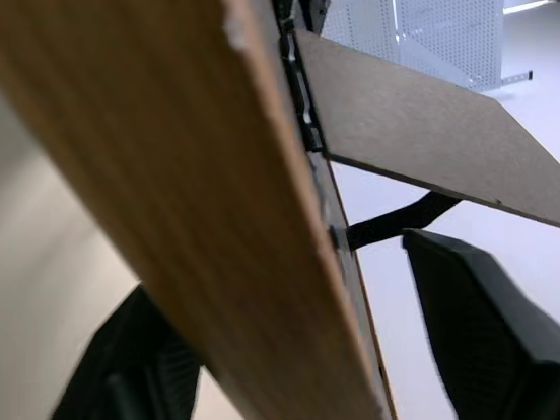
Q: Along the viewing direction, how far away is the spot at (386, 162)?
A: about 92 mm
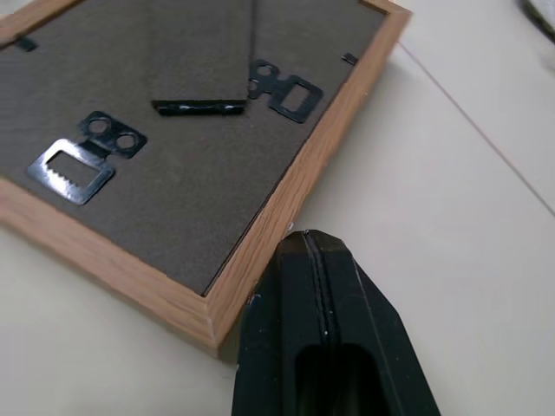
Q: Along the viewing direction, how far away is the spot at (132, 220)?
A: about 88 mm
